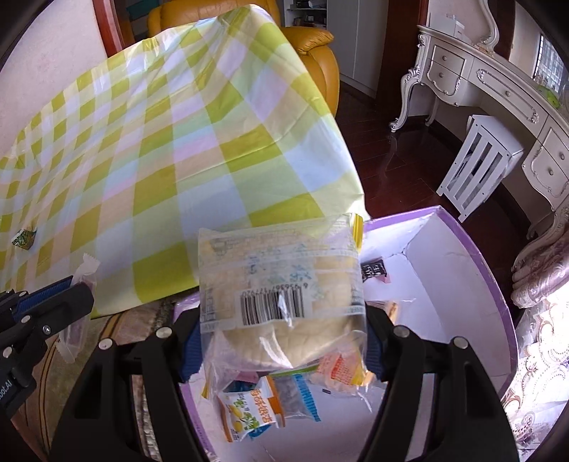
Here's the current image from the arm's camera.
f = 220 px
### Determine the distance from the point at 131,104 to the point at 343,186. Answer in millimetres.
Just about 490 mm.

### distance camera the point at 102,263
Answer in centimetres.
The point at 102,263 sits about 16.1 cm away.

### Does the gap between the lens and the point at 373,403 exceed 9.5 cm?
Yep.

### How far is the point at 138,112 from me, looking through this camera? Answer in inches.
12.4 in from the camera.

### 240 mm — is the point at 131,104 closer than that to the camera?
Nope.

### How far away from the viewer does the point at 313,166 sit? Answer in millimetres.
It's about 198 mm away.

